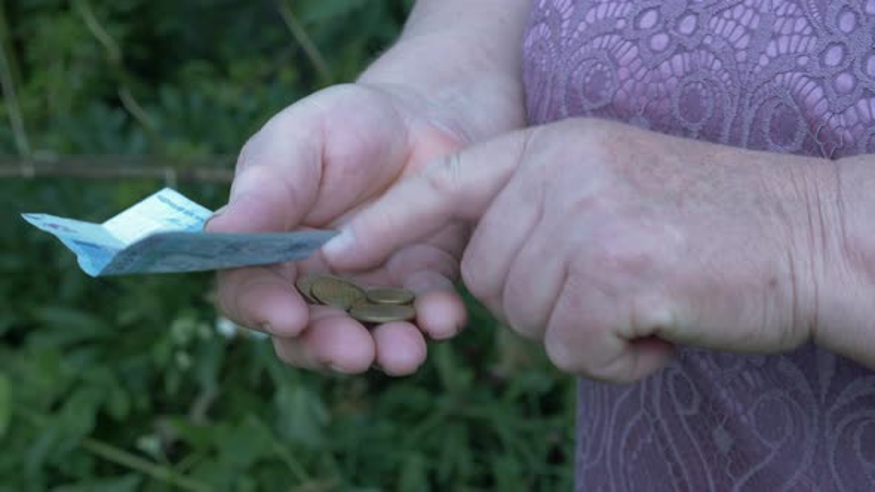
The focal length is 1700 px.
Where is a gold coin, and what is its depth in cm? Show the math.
Pixel: (381, 313)
Edge pixels: (350, 313), (415, 313)
Apparent span = 415 - 350 = 65 px
True span ~ 2.4 cm
Depth = focal length * true span / apparent span = 1700 * 2.4 / 65 = 62.8 cm
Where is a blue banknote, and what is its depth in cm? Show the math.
Pixel: (171, 239)
Edge pixels: (22, 215), (328, 239)
Apparent span = sqrt((328 - 22)**2 + (239 - 215)**2) = 307 px
True span ~ 10.5 cm
Depth = focal length * true span / apparent span = 1700 * 10.5 / 307 = 58.1 cm
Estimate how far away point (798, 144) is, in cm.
58.4
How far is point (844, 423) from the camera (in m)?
0.577
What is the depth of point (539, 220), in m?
0.566
